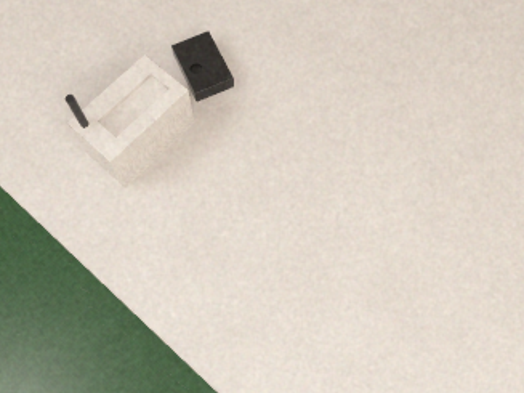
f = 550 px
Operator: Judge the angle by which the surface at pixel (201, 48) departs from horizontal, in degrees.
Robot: 0 deg
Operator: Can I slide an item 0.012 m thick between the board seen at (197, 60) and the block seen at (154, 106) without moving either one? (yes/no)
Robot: yes
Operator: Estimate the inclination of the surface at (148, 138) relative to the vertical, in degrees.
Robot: 1 deg
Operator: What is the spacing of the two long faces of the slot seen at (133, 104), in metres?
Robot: 0.029 m
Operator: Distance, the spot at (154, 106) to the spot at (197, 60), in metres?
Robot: 0.115 m
